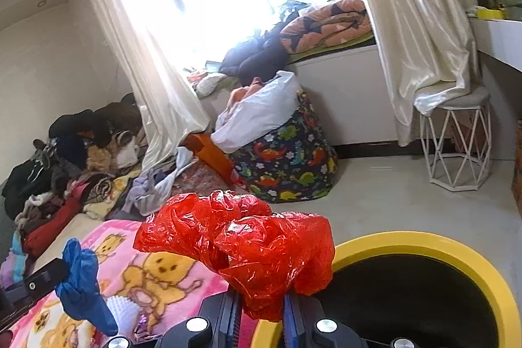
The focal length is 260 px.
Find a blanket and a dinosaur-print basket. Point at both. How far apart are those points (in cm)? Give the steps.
Blanket: pixel (342, 21), depth ≈ 95.5 cm
Dinosaur-print basket: pixel (291, 164), depth ≈ 116.9 cm
Gap across the image ≈ 76.6 cm
Depth gap = 116.9 − 95.5 = 21.4 cm
Straight-line distance = √(gap across the image² + depth gap²) = √(76.6² + 21.4²) = 79.5 cm
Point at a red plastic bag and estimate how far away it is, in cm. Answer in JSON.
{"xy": [266, 254], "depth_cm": 9.9}
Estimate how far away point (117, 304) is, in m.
0.346
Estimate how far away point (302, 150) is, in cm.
114.8
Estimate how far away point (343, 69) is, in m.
1.123
